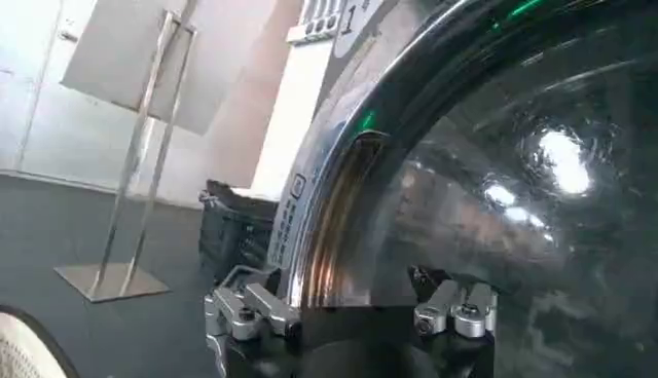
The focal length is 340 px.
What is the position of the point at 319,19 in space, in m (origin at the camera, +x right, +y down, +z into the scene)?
(-0.067, -0.960, 1.833)

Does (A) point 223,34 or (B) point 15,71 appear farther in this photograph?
(B) point 15,71

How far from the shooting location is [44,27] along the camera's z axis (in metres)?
2.228

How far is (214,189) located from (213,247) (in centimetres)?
26.8

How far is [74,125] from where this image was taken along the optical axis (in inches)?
97.48

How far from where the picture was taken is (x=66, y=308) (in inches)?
39.72

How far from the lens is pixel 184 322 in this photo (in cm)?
112.6

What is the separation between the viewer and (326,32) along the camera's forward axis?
178.0 cm

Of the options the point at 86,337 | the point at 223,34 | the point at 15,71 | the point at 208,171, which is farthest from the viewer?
the point at 208,171

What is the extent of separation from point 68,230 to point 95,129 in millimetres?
1277

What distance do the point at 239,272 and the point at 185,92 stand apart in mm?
770

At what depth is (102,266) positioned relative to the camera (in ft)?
3.954

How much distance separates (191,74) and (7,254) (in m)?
0.958

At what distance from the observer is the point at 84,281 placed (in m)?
1.196

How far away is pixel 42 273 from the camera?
117.2cm

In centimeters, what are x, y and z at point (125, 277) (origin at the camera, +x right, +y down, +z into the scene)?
(-81.8, 33.4, 132.3)

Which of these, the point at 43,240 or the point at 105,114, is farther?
the point at 105,114

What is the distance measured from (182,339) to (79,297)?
15.57 inches

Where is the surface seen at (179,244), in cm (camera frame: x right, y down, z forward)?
(-88.4, 29.7, 194.2)

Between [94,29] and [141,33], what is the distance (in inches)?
5.72

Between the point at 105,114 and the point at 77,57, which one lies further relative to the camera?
the point at 105,114

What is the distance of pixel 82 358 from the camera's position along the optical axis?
82.5 centimetres

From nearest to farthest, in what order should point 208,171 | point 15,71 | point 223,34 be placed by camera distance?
point 223,34 < point 15,71 < point 208,171
